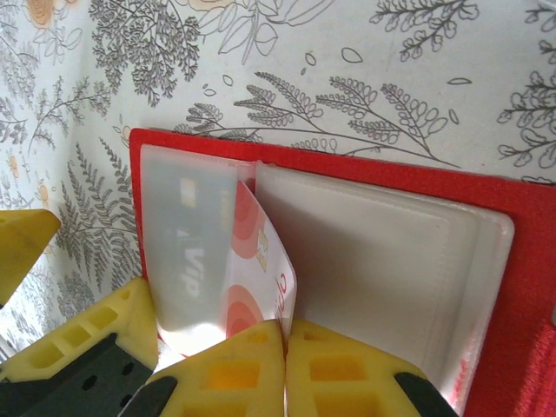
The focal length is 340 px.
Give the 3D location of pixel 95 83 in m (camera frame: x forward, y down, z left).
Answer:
(0.176, -0.065, 0.097)

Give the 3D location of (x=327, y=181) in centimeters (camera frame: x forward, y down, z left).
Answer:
(9.9, -0.8, -1.4)

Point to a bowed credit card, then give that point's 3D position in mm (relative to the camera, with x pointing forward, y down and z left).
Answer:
(256, 251), at (112, 14, 8)

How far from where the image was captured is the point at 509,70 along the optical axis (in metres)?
0.073

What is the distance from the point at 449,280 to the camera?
84mm

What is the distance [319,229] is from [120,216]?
126mm

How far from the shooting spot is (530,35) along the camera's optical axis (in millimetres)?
70

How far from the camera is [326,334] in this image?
0.261ft

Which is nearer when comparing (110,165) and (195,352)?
(195,352)

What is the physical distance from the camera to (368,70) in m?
0.091

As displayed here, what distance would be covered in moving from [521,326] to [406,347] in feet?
0.095

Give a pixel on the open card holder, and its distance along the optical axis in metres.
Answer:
(392, 179), 0.090 metres

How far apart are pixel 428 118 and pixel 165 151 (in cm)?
10.1

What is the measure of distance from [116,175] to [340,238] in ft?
0.435

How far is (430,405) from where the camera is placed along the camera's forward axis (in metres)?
0.055

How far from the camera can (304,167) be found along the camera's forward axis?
10.5 centimetres

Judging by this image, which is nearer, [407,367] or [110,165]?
[407,367]

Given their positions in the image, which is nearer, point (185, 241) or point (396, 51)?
point (396, 51)

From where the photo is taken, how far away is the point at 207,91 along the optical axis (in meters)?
0.128
